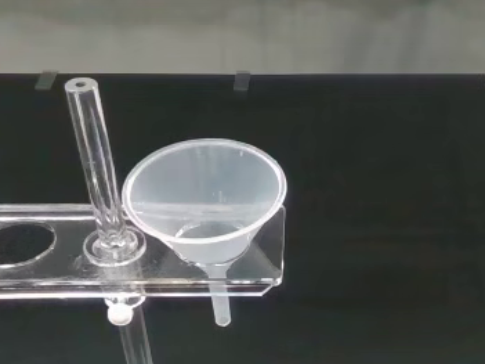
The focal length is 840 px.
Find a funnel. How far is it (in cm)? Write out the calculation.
Location: (201, 195)
Edge pixels: (174, 251), (276, 164)
Apparent size = sqrt((276 - 174)^2 + (251 - 164)^2) = 134 px
True size: about 7.8 cm
Distance = focal length * true size / apparent size = 840 * 7.8 / 134 = 48.9 cm
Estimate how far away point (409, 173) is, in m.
0.888
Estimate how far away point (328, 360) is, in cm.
67.8
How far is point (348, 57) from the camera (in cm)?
149.0
